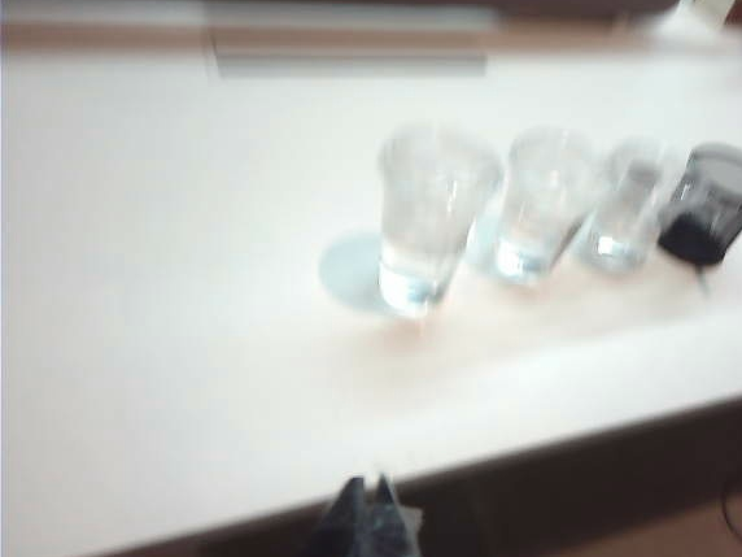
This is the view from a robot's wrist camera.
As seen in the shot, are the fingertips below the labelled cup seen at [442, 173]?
Yes.
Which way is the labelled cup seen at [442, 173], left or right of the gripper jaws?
Right.
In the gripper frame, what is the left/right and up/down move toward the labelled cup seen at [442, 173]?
Right by 18 millimetres; down by 72 millimetres.
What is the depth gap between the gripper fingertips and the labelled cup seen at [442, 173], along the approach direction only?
About 348 millimetres.
